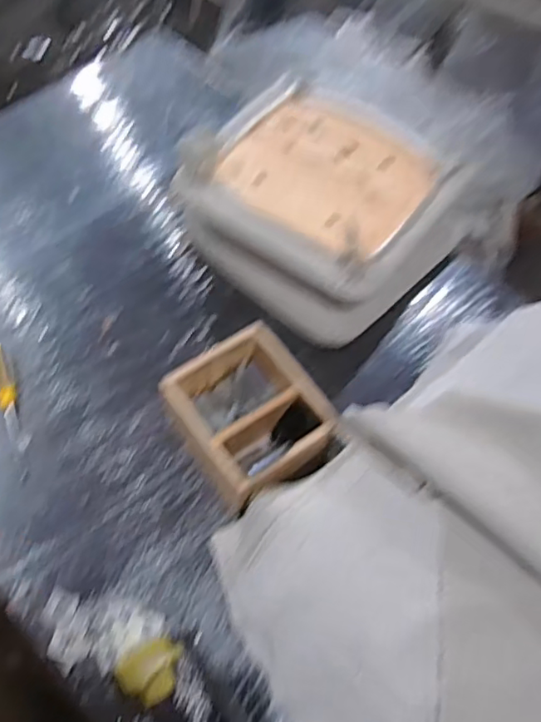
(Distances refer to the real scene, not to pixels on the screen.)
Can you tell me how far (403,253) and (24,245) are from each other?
72.4 centimetres

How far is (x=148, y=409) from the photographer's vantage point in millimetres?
994

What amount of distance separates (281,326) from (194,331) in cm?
16.2

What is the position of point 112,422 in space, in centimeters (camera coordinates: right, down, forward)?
(-27.4, 10.8, 98.3)

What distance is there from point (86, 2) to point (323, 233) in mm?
1328

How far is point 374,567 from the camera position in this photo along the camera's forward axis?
70.9 centimetres

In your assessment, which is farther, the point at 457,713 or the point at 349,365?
the point at 349,365

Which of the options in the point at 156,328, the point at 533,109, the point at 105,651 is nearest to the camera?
the point at 105,651

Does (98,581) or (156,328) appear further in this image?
(156,328)

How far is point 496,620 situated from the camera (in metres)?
0.650

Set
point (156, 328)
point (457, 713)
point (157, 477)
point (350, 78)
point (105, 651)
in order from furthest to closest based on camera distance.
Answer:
point (350, 78)
point (156, 328)
point (157, 477)
point (105, 651)
point (457, 713)

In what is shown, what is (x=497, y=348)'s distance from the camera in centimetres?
84.5

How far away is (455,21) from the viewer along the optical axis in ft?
6.302

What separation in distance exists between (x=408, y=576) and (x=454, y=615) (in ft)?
0.216

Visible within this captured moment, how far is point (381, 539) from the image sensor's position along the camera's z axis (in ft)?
2.350

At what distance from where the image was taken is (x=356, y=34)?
1.982 metres

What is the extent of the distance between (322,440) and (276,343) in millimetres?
180

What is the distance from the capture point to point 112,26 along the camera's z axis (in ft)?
6.564

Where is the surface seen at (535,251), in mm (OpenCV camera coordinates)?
(951, -379, 2215)

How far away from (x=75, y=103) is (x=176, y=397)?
2.506 ft

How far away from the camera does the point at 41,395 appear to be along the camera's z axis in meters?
0.989

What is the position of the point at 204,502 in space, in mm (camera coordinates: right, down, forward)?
(-107, 233, 918)

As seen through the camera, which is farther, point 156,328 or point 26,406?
point 156,328
